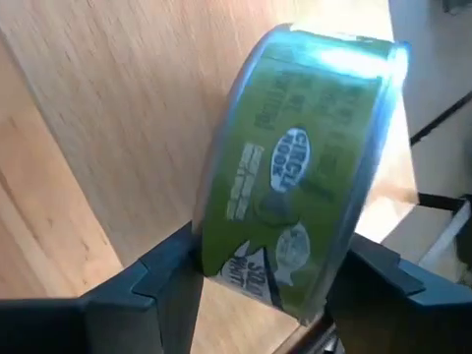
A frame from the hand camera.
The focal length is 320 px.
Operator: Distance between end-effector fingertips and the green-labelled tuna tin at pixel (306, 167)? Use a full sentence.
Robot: The gap between the jaw tips and the green-labelled tuna tin at pixel (306, 167) is about 0.049 meters.
